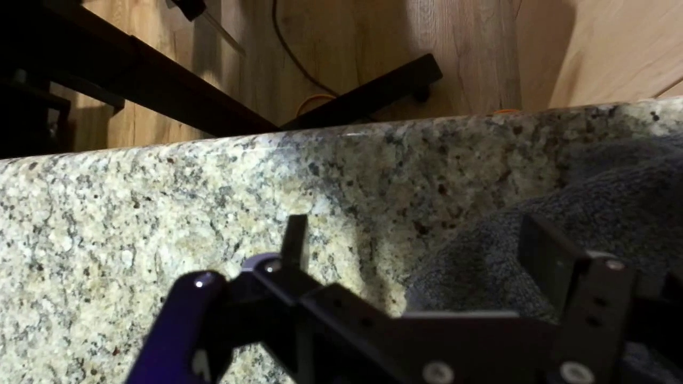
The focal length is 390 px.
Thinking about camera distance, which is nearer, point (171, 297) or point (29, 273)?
point (171, 297)

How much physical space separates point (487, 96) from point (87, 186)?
0.984 m

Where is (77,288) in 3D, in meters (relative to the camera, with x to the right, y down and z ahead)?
(-0.195, 0.070, 0.287)

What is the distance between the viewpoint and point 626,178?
0.186m

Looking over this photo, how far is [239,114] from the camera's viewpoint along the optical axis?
2.854 ft

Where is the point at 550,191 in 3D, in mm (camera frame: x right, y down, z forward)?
(116, -1, 219)

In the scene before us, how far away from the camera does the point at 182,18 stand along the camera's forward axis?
1305 millimetres

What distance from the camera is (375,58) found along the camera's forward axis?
112.4 centimetres

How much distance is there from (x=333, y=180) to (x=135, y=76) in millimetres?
484

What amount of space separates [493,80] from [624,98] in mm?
687

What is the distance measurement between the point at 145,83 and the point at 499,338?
656 mm

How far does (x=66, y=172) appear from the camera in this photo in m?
0.302

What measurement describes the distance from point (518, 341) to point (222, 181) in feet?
0.729

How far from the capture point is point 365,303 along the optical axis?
0.093m

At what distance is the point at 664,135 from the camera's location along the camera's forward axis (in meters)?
0.203

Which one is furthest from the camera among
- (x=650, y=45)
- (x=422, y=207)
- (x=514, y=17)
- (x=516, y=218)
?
(x=514, y=17)

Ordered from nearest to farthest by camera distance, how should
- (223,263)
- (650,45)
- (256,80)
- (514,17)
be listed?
(223,263) < (650,45) < (514,17) < (256,80)

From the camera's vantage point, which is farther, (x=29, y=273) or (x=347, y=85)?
(x=347, y=85)

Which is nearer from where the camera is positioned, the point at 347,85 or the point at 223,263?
the point at 223,263

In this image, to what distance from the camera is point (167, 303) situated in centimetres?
9.8

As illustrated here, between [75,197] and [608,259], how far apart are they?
335 millimetres

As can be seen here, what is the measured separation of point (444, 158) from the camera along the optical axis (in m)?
0.234

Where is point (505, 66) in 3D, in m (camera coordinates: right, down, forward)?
(0.431, -0.336, 1.046)
